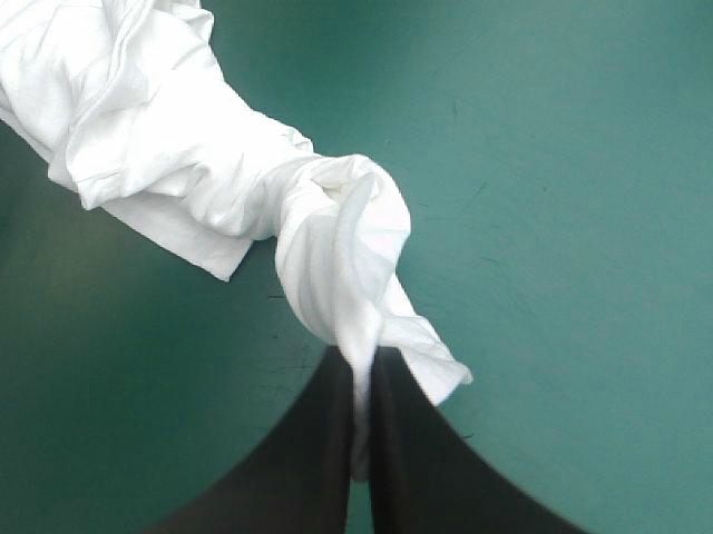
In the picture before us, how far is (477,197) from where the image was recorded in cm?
34.2

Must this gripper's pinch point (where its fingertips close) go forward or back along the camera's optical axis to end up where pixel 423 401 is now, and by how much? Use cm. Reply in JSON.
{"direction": "back", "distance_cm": 2.8}

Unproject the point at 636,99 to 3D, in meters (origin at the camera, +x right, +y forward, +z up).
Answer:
(0.173, 0.343, 0.088)

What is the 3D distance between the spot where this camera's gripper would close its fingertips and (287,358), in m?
0.222

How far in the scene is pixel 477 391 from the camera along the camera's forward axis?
324 millimetres

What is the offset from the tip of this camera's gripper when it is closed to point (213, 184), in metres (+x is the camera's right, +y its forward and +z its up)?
(-0.072, 0.151, 0.061)

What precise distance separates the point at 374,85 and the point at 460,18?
2.79 inches

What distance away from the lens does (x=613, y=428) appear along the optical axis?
12.39 inches

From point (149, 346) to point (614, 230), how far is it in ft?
0.959

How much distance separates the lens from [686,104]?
0.340m

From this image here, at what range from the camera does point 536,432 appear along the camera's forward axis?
0.318 metres

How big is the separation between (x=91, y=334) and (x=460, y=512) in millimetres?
338

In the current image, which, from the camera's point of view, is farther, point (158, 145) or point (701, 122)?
point (701, 122)

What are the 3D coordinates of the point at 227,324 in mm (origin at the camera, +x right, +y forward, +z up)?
(-80, 343, -52)

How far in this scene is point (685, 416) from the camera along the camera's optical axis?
31.2 centimetres

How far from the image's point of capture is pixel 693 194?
33.1 centimetres

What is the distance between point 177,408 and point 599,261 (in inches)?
10.60

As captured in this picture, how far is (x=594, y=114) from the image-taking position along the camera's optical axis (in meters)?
0.344

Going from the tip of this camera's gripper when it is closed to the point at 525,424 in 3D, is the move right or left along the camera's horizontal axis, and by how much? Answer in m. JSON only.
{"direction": "right", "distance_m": 0.096}

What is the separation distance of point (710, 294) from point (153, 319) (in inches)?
13.13

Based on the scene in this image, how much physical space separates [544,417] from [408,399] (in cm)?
25.7

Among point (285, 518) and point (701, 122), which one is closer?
point (285, 518)

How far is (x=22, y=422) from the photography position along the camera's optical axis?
344 millimetres

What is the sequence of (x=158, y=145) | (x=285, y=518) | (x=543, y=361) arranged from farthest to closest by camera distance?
(x=543, y=361), (x=158, y=145), (x=285, y=518)

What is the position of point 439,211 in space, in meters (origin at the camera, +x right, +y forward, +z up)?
(0.052, 0.343, 0.018)

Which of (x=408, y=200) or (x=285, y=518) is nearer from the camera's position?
(x=285, y=518)

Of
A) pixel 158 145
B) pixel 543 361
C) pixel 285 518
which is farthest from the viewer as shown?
pixel 543 361
